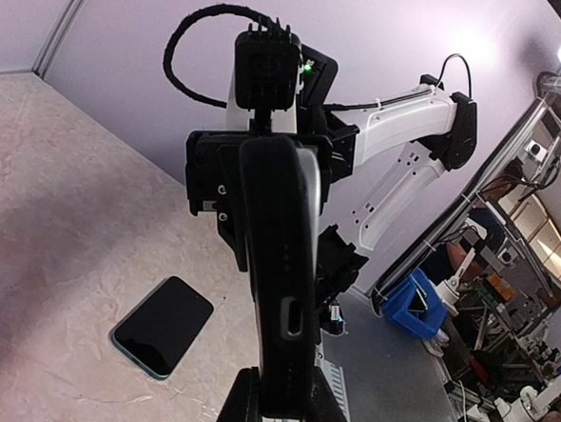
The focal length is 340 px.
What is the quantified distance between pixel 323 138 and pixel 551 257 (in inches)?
189.01

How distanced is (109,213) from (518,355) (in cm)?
385.3

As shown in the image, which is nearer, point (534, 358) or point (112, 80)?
point (112, 80)

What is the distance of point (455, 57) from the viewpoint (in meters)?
0.624

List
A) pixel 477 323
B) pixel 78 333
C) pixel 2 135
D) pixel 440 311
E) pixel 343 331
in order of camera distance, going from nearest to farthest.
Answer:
1. pixel 78 333
2. pixel 2 135
3. pixel 343 331
4. pixel 440 311
5. pixel 477 323

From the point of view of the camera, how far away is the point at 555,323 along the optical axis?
252.8 cm

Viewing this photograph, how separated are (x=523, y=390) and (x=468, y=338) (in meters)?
3.184

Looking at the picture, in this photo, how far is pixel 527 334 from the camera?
2737 mm

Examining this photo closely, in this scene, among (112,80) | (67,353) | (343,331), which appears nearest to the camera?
(67,353)

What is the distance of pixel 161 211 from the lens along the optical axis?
1.742 ft

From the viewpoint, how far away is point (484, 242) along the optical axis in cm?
75.8

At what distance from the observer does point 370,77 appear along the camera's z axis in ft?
2.134

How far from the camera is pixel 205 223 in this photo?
0.605 m

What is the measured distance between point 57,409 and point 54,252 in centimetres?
17.9

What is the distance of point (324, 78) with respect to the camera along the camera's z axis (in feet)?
0.993

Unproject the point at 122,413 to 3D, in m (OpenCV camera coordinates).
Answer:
(-0.136, 0.175, 0.231)

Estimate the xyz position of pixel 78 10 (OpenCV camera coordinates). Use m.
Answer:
(-0.466, -0.468, 0.584)

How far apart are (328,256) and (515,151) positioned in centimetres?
56.8

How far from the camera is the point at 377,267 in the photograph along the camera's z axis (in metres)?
0.821

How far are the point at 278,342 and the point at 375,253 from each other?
780 mm

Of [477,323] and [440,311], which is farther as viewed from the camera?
[477,323]

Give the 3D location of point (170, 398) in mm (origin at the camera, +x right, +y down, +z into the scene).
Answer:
(-106, 181, 278)

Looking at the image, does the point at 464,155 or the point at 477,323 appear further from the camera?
the point at 477,323
